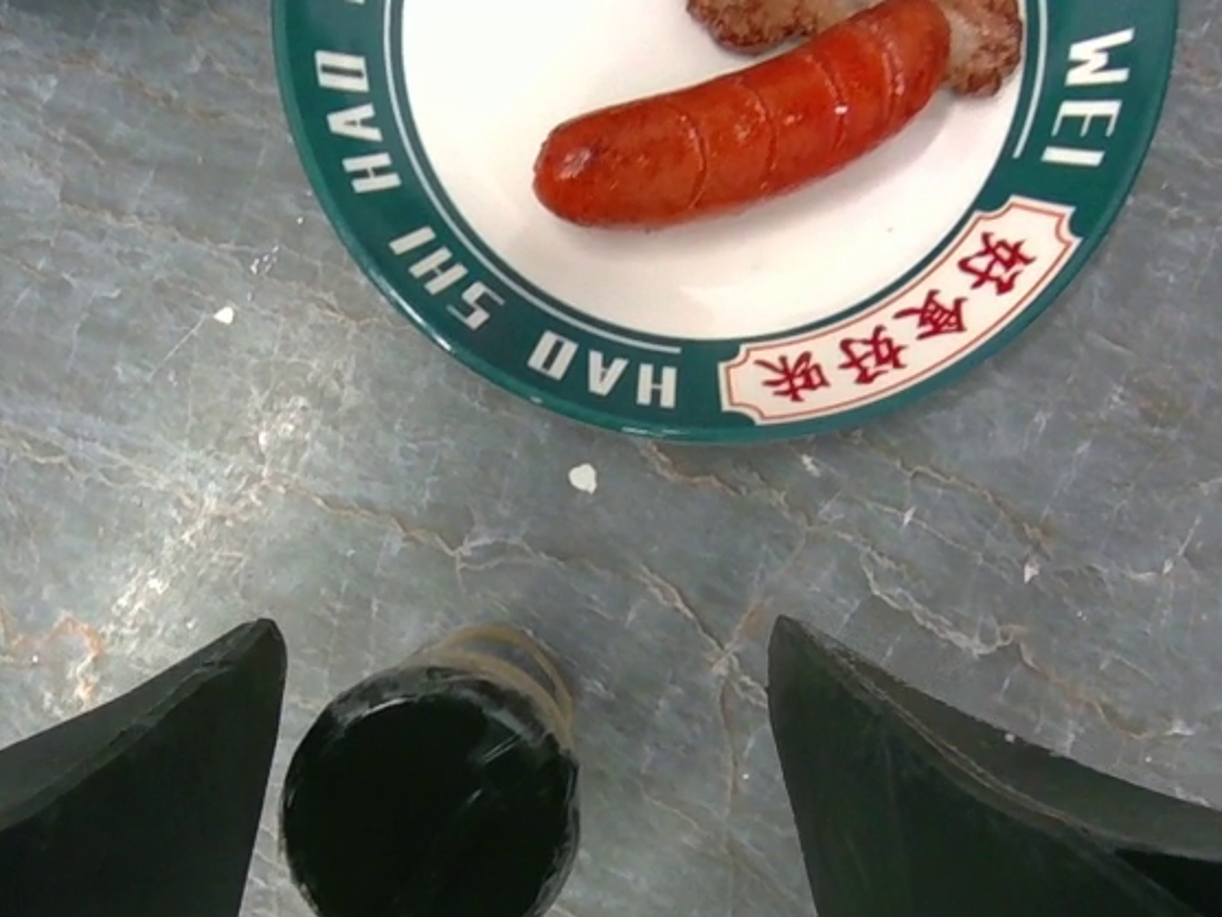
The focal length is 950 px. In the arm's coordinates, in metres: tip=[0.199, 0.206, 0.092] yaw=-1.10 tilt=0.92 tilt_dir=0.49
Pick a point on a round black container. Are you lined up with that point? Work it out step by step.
Round black container: pixel (431, 777)
Spot straight below the gripper: (538, 612)
Gap right in the image ≈ -0.012 m
Gap up in the image ≈ -0.016 m
Image right, in the arm's axes = (cos(yaw), sin(yaw)) = (cos(-1.10), sin(-1.10)) = (0.454, -0.891)
Image up, in the arm's axes = (-sin(yaw), cos(yaw)) = (0.891, 0.454)
Move = gap right * image right + gap up * image up = -0.012 * (0.454, -0.891) + (-0.016) * (0.891, 0.454) = (-0.020, 0.003) m
Goal = tip + move = (0.199, 0.206) + (-0.020, 0.003) = (0.179, 0.209) m
Distance to move = sqrt((-0.020)^2 + 0.003^2) = 0.02022 m
Lined up (within 0.02 m)? 0.02022 >= 0.02, so no
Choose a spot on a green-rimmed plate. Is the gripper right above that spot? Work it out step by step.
Green-rimmed plate: pixel (760, 323)
Spot straight below the gripper: (538, 612)
Gap right in the image ≈ 0.052 m
Gap up in the image ≈ 0.068 m
Image right, in the arm's axes = (cos(yaw), sin(yaw)) = (cos(-1.10), sin(-1.10)) = (0.454, -0.891)
Image up, in the arm's axes = (-sin(yaw), cos(yaw)) = (0.891, 0.454)
Move = gap right * image right + gap up * image up = 0.052 * (0.454, -0.891) + 0.068 * (0.891, 0.454) = (0.084, -0.015) m
Goal = tip + move = (0.199, 0.206) + (0.084, -0.015) = (0.283, 0.191) m
Distance to move = sqrt(0.084^2 + (-0.015)^2) = 0.085 m
Lined up (within 0.02 m)? 0.085 >= 0.02, so no
